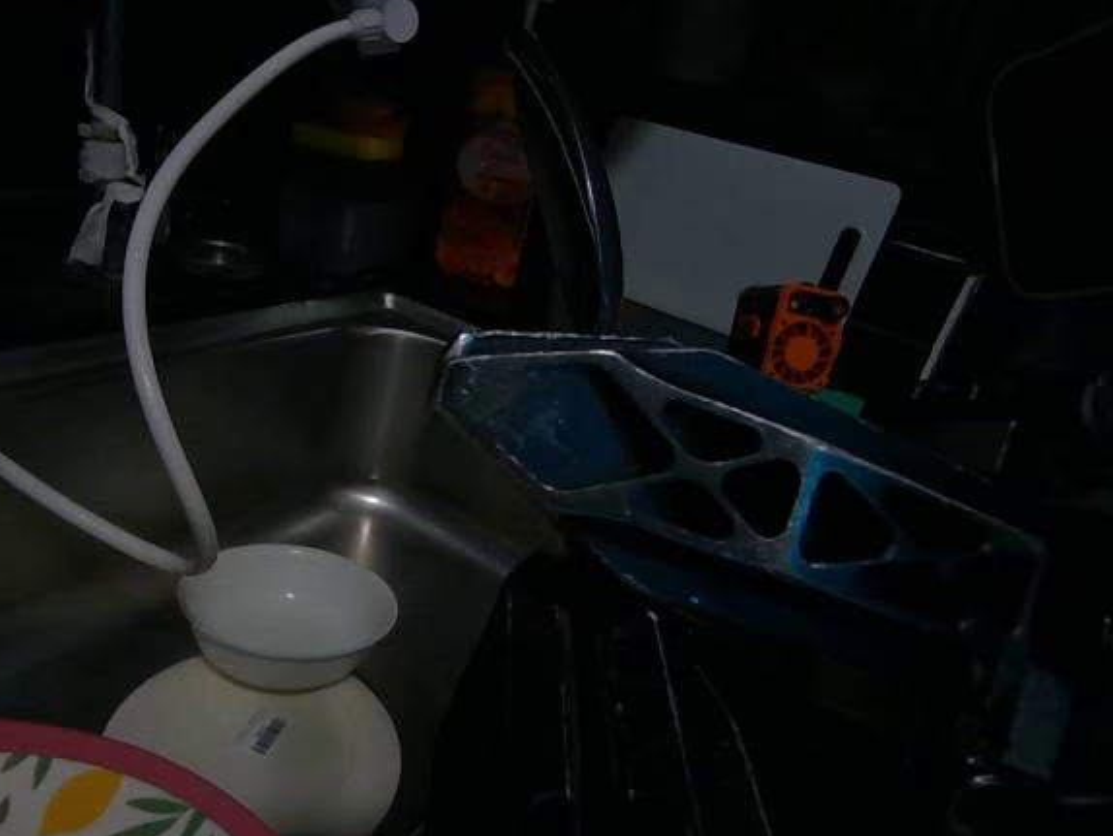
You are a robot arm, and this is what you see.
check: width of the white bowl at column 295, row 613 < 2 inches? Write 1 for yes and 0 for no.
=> 0
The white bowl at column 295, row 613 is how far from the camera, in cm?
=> Depth: 52.5 centimeters.
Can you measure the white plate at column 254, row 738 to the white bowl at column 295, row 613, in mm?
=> approx 86 millimeters
